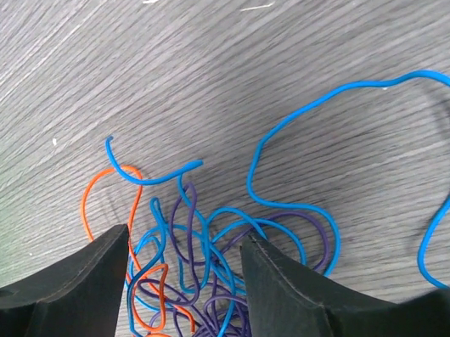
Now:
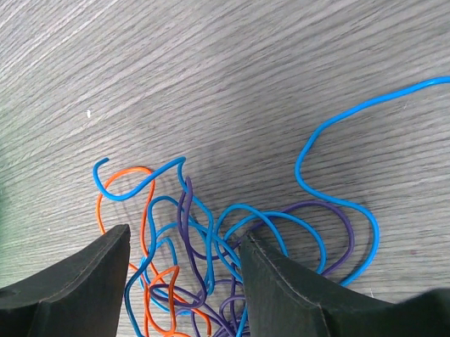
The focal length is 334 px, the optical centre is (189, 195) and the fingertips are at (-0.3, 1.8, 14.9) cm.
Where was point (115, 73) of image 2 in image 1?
[74, 102]
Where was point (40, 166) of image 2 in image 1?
[16, 195]
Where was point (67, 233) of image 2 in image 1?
[48, 255]
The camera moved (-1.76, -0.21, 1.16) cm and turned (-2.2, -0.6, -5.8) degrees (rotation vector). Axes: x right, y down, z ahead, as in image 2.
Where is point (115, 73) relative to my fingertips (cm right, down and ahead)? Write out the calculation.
Same point in image 1: (74, 102)
Lens distortion: small
Corrected for the turn = (74, 102) rotated by (2.2, 0.6, 5.8) degrees = (87, 77)
Parallax in x = 87 − 115 = -28 px
Pixels from centre = 87 − 189 = -102 px
Depth = (focal length × move right − pixels from centre × move ahead) ÷ parallax = (334 × (-1.76) − (-102) × 1.16) ÷ (-28) = (-587.84 − (-118.32)) ÷ (-28) = -469.52 ÷ (-28) = 16.8 cm
Right of the camera = (x − centre x) × depth ÷ focal length = (115 − 189) × 16.8 ÷ 334 = -3.7 cm
Down from the camera = (y − centre y) × depth ÷ focal length = (73 − 195) × 16.8 ÷ 334 = -6.1 cm
From the fingertips = (right, down, depth) − fingertips = (-3.7, -6.1, 16.8) − (-0.3, 1.8, 14.9) = (-3.4, -7.9, 1.9) cm
Between the fingers? no
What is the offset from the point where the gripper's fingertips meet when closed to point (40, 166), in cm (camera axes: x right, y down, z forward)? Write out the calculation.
Same point in image 1: (16, 195)
Lens distortion: small
Corrected for the turn = (16, 195) rotated by (2.2, 0.6, 5.8) degrees = (22, 165)
Parallax in x = 22 − 40 = -18 px
Pixels from centre = 22 − 189 = -167 px
Depth = (focal length × move right − pixels from centre × move ahead) ÷ parallax = (334 × (-1.76) − (-167) × 1.16) ÷ (-18) = (-587.84 − (-193.72)) ÷ (-18) = -394.12 ÷ (-18) = 21.9 cm
Right of the camera = (x − centre x) × depth ÷ focal length = (40 − 189) × 21.9 ÷ 334 = -9.8 cm
Down from the camera = (y − centre y) × depth ÷ focal length = (166 − 195) × 21.9 ÷ 334 = -1.9 cm
From the fingertips = (right, down, depth) − fingertips = (-9.8, -1.9, 21.9) − (-0.3, 1.8, 14.9) = (-9.5, -3.7, 7.0) cm
Between the fingers? no
